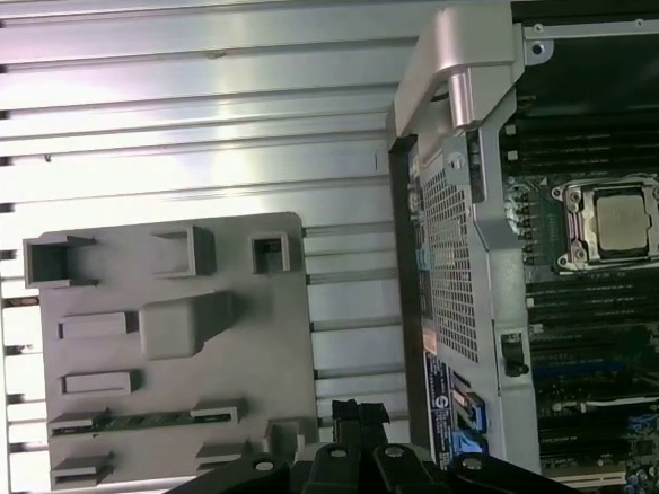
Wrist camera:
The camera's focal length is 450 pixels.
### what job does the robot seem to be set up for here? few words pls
assembling or servicing a computer

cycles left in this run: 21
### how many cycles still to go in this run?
21 cycles

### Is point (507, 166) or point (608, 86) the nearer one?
point (608, 86)

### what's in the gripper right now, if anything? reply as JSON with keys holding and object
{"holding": false, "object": null}

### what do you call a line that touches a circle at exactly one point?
a tangent

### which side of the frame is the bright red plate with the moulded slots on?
The plate with the moulded slots is on the left, but it's grey, not red.

